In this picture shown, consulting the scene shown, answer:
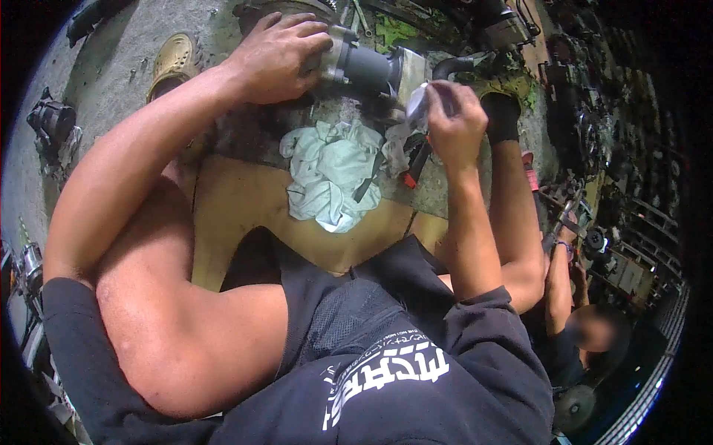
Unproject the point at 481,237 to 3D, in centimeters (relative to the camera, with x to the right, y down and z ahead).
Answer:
(18.5, 1.3, 28.0)

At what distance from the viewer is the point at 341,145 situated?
40.2cm

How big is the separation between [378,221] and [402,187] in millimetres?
95

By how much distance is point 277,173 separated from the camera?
1.379 ft

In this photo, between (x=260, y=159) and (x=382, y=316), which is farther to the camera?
(x=260, y=159)

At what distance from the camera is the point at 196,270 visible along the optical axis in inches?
17.17

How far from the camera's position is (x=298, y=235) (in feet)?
1.563

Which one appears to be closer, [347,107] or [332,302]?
[332,302]

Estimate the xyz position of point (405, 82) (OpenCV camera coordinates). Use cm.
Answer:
(8.9, -22.7, 29.5)

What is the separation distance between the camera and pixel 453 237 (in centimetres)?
31.2

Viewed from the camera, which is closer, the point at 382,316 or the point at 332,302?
the point at 382,316

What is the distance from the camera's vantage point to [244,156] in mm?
396

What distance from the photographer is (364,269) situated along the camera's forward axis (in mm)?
488

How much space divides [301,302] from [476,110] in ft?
1.185

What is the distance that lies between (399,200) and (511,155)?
0.279 m

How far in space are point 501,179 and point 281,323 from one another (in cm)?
48.6

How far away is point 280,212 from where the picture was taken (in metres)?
0.445

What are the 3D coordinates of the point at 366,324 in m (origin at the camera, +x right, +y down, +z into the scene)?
(0.026, 0.138, 0.307)

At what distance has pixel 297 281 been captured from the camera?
351 millimetres

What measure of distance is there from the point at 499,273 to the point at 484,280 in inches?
1.41

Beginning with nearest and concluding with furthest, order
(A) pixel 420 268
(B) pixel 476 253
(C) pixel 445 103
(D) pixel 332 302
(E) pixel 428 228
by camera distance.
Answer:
(C) pixel 445 103 → (B) pixel 476 253 → (D) pixel 332 302 → (A) pixel 420 268 → (E) pixel 428 228

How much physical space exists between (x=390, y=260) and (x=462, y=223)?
0.226 m

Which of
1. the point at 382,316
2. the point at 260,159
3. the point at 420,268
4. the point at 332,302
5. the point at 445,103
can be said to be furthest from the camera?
the point at 420,268
